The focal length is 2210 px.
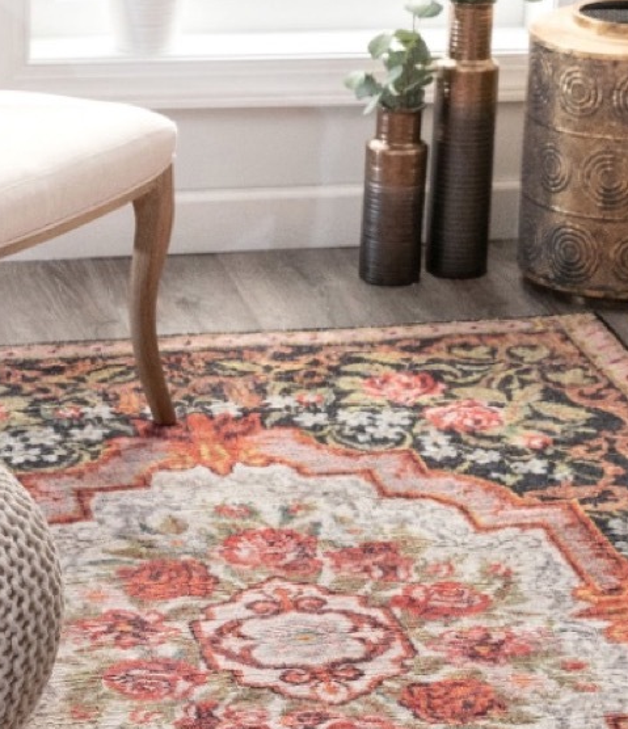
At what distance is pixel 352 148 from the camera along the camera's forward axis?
14.0ft

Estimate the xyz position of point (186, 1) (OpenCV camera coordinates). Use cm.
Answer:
(-24, -69, 422)

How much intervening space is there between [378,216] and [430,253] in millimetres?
146

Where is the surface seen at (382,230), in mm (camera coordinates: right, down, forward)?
(124, -244, 4049)

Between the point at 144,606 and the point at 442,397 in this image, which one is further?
the point at 442,397

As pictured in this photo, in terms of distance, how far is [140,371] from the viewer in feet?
11.2

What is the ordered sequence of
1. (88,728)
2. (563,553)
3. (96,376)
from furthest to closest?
1. (96,376)
2. (563,553)
3. (88,728)

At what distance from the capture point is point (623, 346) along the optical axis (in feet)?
12.5

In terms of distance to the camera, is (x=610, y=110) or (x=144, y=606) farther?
(x=610, y=110)

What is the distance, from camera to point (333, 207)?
428 cm

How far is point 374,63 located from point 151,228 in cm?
100

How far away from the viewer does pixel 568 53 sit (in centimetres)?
380

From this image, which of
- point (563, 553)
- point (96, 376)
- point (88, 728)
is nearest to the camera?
point (88, 728)

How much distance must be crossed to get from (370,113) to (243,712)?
1.88 metres

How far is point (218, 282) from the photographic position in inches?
161

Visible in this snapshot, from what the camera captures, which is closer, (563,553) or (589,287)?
(563,553)

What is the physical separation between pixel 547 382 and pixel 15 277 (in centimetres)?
105

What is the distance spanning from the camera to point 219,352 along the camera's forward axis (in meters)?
3.75

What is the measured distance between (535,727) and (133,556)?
660mm

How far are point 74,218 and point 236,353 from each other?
0.65m

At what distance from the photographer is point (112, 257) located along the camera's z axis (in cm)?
423

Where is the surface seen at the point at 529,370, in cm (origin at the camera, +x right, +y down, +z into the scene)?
(36, 1, 371)

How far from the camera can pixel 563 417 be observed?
3528 millimetres
